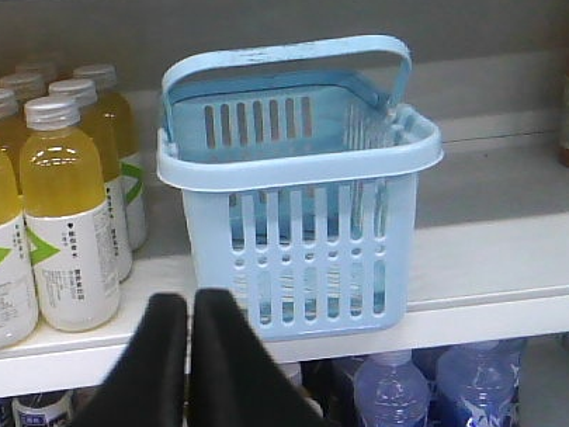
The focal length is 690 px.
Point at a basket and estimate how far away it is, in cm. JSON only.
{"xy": [295, 166], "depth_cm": 44.5}
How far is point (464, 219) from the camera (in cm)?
69.7
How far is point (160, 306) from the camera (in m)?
0.109
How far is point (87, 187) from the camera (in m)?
0.526
